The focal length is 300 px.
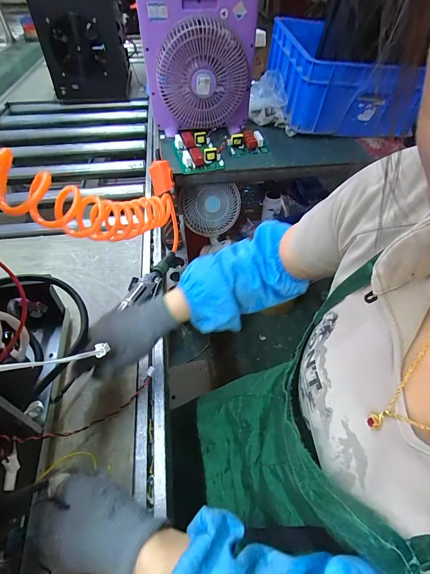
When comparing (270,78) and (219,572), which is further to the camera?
(270,78)

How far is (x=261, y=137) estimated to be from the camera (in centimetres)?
91.2

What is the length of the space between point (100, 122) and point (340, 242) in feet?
3.809

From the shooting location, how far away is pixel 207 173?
83.9cm

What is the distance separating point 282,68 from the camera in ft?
3.535

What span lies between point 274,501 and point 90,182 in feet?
3.084

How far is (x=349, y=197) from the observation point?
271mm

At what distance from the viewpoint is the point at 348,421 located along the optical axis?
0.767ft

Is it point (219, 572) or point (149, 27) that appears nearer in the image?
point (219, 572)

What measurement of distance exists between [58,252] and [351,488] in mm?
651

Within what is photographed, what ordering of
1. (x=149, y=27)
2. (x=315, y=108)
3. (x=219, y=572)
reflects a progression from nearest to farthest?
(x=219, y=572)
(x=149, y=27)
(x=315, y=108)

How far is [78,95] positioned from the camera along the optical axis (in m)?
1.164

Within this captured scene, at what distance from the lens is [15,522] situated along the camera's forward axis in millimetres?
339

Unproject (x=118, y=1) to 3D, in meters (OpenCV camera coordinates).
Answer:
(-0.395, -1.165, 1.222)

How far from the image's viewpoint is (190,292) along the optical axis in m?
0.414

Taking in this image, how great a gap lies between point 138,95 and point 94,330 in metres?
1.251

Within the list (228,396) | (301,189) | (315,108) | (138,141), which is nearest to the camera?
(228,396)

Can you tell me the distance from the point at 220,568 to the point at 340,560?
0.325 feet

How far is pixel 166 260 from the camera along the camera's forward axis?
59.1 centimetres

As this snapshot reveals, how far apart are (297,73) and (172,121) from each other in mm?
416

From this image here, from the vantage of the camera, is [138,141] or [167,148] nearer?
[167,148]

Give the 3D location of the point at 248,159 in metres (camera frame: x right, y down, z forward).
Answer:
(0.099, -0.374, 0.874)

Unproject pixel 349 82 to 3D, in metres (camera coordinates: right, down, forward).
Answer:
(0.382, -0.581, 0.849)
